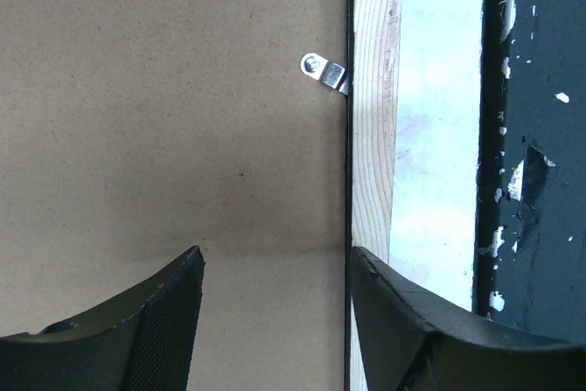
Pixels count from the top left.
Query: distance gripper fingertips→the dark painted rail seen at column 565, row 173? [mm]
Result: About 127 mm.
